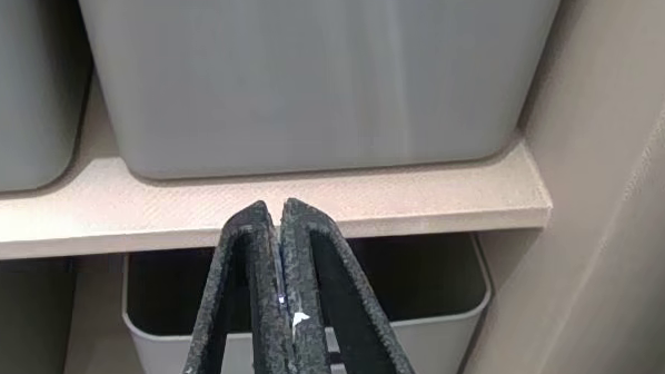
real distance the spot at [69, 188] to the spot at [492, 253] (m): 0.284
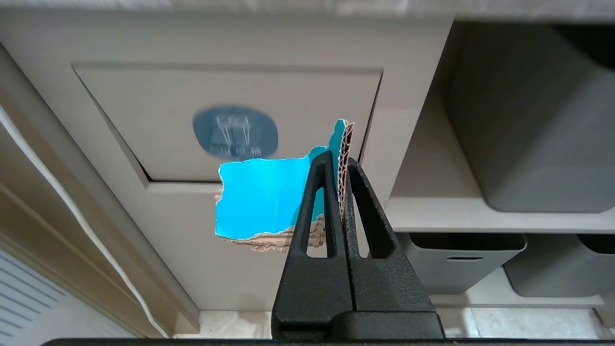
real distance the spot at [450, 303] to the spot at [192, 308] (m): 0.699
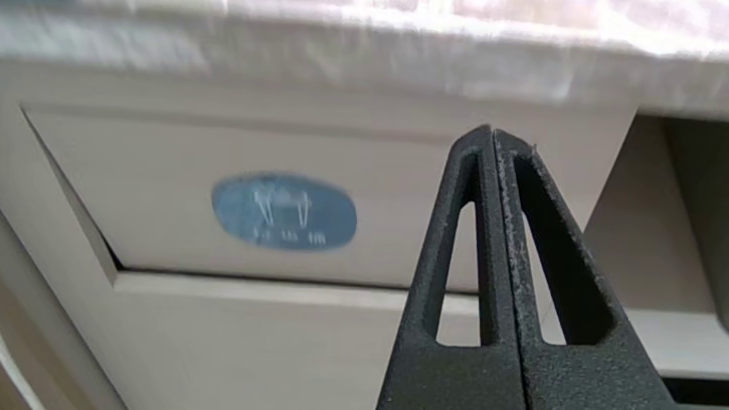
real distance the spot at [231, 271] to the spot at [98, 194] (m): 0.125
